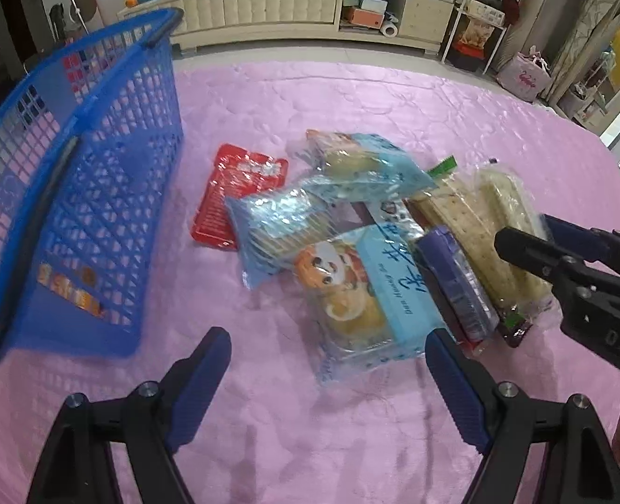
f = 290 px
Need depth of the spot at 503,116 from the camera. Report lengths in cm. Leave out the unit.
30.2
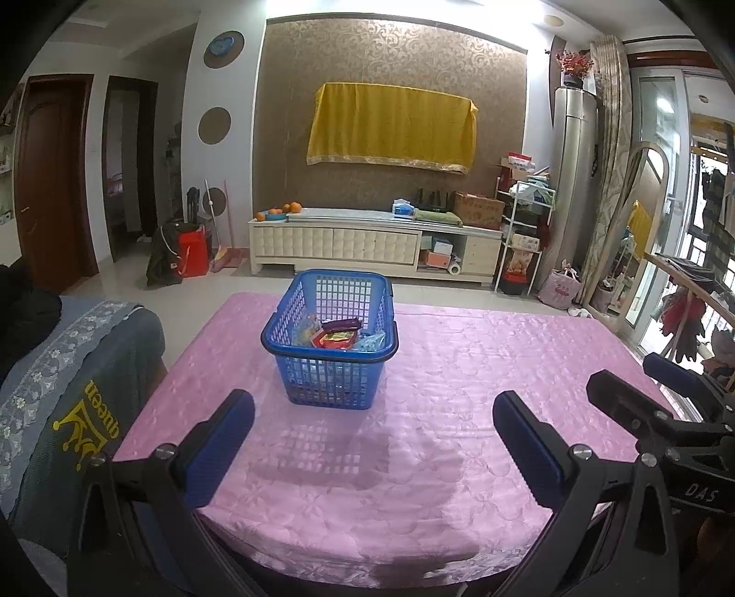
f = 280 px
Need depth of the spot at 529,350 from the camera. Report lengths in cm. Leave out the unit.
57.4
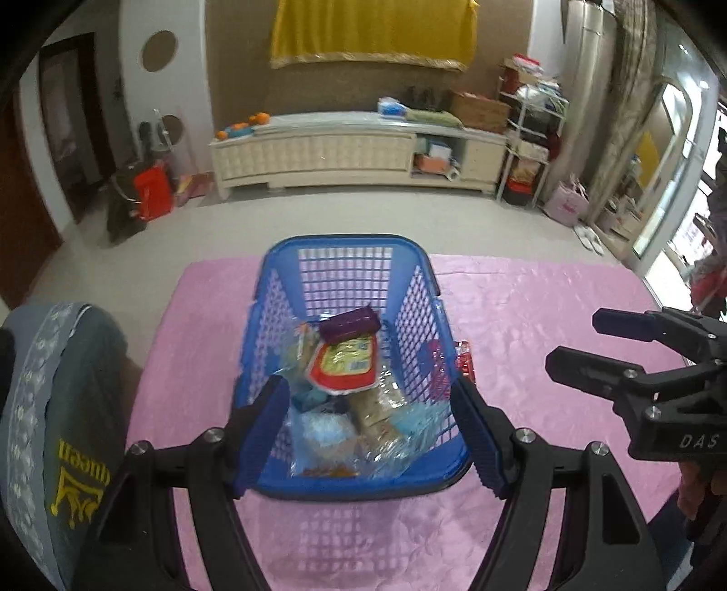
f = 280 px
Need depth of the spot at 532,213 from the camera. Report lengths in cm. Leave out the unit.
153.2
